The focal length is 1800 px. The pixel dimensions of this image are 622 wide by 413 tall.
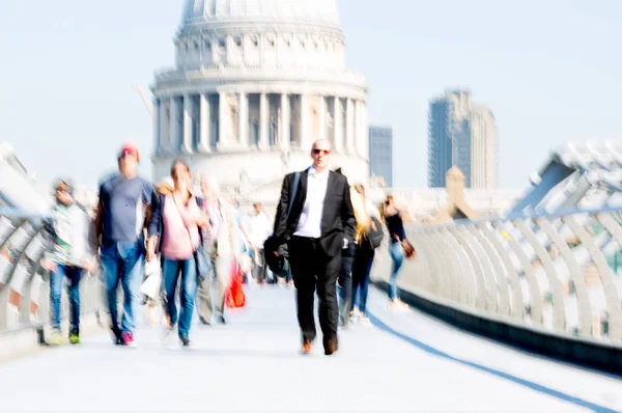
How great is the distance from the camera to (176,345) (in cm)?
1617

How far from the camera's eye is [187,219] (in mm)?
15891

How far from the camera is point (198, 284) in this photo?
1909cm

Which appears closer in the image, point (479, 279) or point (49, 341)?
point (49, 341)

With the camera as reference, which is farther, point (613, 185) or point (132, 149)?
point (613, 185)

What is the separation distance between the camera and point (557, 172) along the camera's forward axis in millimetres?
29469

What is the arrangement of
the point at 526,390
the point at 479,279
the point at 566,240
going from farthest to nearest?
the point at 479,279 > the point at 566,240 > the point at 526,390

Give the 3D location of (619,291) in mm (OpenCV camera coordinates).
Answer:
(2338, 640, 13641)

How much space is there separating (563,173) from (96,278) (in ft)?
34.4

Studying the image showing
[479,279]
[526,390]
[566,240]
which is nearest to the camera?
[526,390]

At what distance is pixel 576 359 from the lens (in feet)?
47.4

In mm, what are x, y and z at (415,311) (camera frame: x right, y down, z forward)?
(1390, 1403, 24000)

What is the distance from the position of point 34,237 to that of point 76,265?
2.02 ft

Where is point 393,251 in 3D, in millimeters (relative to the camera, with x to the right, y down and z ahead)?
(1081, 592, 23609)

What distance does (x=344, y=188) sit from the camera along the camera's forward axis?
1454cm

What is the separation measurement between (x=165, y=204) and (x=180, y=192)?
206 millimetres

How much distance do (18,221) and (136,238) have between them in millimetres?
1266

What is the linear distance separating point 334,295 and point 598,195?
51.3 feet

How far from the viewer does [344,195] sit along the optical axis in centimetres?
1455

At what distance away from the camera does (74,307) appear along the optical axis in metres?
16.3

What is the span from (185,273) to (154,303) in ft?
13.8

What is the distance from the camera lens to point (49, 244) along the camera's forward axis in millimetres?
16312

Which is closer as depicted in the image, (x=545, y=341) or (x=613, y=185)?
(x=545, y=341)
